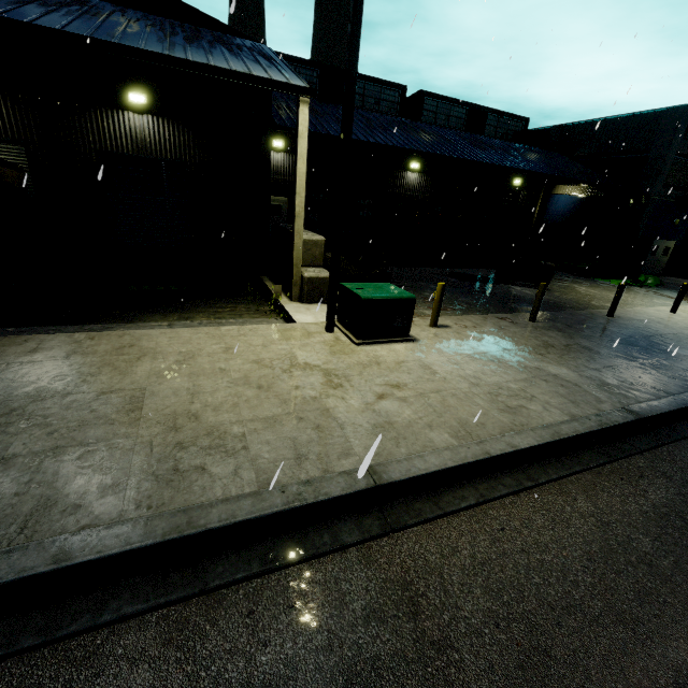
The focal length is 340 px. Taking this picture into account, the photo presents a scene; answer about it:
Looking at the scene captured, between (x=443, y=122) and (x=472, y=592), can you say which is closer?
(x=472, y=592)

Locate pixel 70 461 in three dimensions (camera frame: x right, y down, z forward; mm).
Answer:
(-2986, 1285, 3754)

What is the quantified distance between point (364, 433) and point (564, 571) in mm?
2515

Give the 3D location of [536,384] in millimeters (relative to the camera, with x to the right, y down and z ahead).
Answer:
(3712, 775, 6617)

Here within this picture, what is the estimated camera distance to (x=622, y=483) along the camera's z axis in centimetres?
466

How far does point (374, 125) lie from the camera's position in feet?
60.3

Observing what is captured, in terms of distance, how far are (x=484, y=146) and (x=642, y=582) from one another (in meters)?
24.0

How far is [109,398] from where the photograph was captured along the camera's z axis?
489 cm

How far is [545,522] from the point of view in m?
3.93

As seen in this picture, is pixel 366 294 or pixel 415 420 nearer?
pixel 415 420

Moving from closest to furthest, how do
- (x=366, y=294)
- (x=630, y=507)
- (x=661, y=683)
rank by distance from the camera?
(x=661, y=683)
(x=630, y=507)
(x=366, y=294)

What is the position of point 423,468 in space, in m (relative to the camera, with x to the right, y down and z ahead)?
(0.95, 1.50, 4.15)

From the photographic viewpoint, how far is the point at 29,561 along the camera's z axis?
2736 millimetres

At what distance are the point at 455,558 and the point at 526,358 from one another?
561cm

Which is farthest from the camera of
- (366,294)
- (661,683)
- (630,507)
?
(366,294)

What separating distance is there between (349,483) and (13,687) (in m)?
2.82

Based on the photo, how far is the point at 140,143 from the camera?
12648 mm

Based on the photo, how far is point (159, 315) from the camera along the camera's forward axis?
10086 mm

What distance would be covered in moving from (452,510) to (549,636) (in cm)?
127

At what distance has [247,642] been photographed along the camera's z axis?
262 centimetres

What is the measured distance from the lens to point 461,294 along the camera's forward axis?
45.9ft

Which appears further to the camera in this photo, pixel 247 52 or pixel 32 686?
pixel 247 52

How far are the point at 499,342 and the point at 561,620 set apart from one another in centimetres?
646
